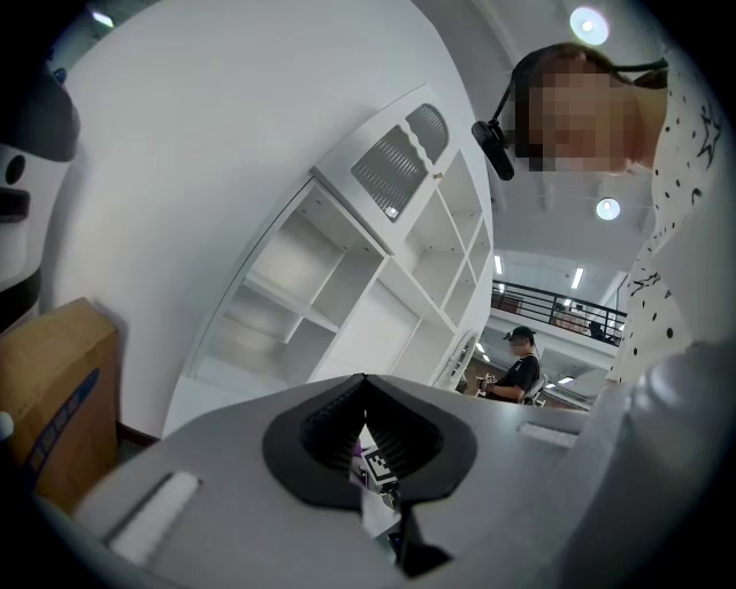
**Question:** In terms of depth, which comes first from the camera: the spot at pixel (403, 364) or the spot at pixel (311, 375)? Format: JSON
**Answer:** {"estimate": "spot at pixel (311, 375)"}

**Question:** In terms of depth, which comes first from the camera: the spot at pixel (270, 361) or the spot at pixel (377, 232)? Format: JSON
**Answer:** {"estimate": "spot at pixel (377, 232)"}

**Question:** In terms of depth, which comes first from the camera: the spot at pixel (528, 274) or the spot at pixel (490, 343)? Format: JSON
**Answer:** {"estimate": "spot at pixel (528, 274)"}

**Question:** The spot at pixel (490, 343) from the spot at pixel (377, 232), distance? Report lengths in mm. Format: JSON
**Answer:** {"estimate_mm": 6211}

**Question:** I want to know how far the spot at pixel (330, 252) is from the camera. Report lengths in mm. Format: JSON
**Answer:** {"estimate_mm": 607}

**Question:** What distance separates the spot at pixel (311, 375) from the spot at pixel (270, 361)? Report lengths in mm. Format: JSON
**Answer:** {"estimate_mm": 200}

